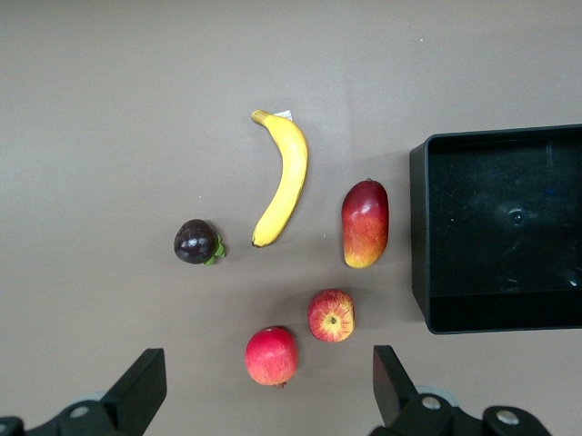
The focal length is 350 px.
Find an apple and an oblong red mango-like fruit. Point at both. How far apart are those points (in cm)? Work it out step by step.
Apple: at (330, 309), depth ≈ 47.2 cm
Oblong red mango-like fruit: at (365, 208), depth ≈ 45.4 cm
Difference across the image ≈ 14.1 cm
Depth difference = 47.2 - 45.4 = 1.8 cm
Straight-line distance = sqrt(difference across the image^2 + depth difference^2) = sqrt(14.1^2 + 1.8^2) = 14.2 cm
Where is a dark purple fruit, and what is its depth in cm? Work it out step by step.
Pixel: (196, 241)
Opposite edges: (175, 241), (221, 241)
Size in pixels = 221 - 175 = 46 px
Actual size ≈ 6.3 cm
Depth = focal length * actual size / size in pixels = 350 * 6.3 / 46 = 47.9 cm
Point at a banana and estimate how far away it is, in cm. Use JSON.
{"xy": [287, 136], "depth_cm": 46.8}
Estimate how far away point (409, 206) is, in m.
0.505
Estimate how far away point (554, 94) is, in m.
0.472
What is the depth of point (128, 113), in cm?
50.5
